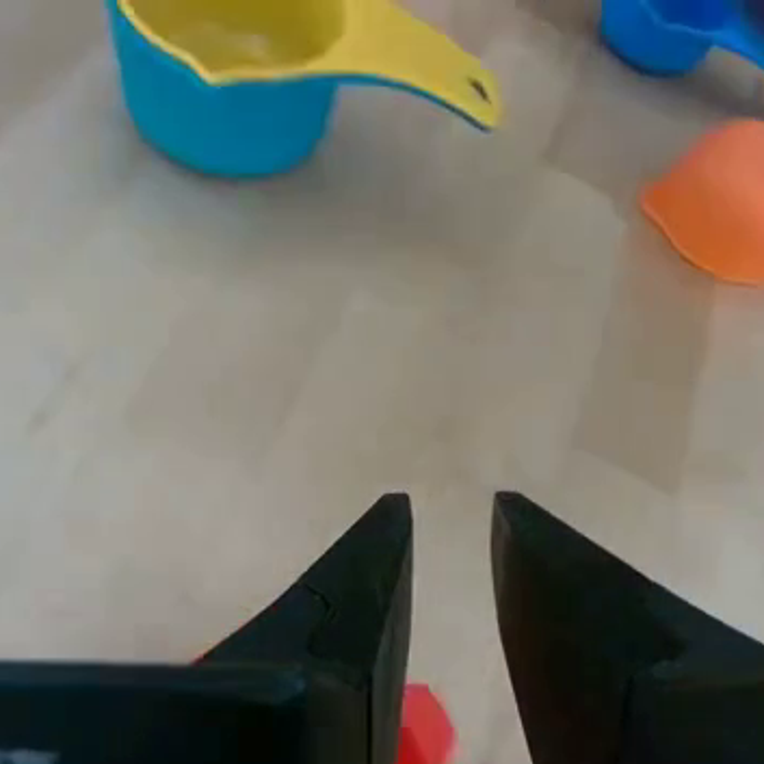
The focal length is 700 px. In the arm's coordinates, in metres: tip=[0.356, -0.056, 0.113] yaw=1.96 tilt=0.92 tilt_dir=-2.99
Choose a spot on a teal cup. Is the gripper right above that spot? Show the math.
Teal cup: at (215, 109)
Where the gripper would land: (302, 654)
Error right in the image ≈ -0.050 m
Error up in the image ≈ 0.165 m
Image right, in the arm's axes = (cos(yaw), sin(yaw)) = (cos(1.96), sin(1.96)) = (-0.379, 0.925)
Image up, in the arm's axes = (-sin(yaw), cos(yaw)) = (-0.925, -0.379)
Move = error right × image right + error up × image up = -0.050 × (-0.379, 0.925) + 0.165 × (-0.925, -0.379) = (-0.134, -0.109) m
Goal = tip + move = (0.356, -0.056) + (-0.134, -0.109) = (0.222, -0.165) m
Distance to move = √((-0.134)² + (-0.109)²) = 0.173 m
Lined up (within 0.02 m)? 0.173 ≥ 0.02, so no
